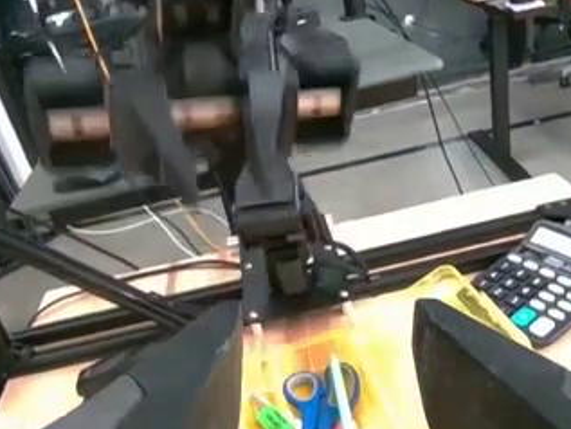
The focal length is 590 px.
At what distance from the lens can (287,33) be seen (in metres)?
0.346

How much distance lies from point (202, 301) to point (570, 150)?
2.533m

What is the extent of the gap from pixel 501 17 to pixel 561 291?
1979 mm

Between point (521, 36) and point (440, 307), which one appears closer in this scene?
point (440, 307)

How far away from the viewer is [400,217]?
0.820m

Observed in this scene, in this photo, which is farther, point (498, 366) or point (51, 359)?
point (51, 359)

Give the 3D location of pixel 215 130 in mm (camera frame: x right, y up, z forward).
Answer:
(-38, 46, 320)

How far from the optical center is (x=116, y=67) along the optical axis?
0.311 metres

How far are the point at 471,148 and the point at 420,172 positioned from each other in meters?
0.342

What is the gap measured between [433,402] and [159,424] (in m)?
0.050

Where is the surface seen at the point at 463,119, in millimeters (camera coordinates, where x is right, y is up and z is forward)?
(1011, 536, 3315)

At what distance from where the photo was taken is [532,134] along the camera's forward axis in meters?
2.969

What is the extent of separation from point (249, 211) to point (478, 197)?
38.3 cm

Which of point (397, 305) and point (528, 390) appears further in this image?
point (397, 305)

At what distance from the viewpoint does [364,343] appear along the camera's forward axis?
611 mm

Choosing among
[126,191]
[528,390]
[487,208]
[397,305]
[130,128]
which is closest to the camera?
[528,390]

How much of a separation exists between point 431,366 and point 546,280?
0.572 meters

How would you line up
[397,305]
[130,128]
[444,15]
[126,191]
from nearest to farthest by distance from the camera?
[130,128] < [397,305] < [126,191] < [444,15]

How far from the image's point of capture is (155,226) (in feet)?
8.858

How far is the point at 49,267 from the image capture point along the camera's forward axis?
24.82 inches

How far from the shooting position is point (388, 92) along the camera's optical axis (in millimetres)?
991

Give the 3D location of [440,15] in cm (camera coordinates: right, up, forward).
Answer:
(92.9, 119.3, 350.6)

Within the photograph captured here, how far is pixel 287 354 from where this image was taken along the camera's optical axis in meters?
0.614
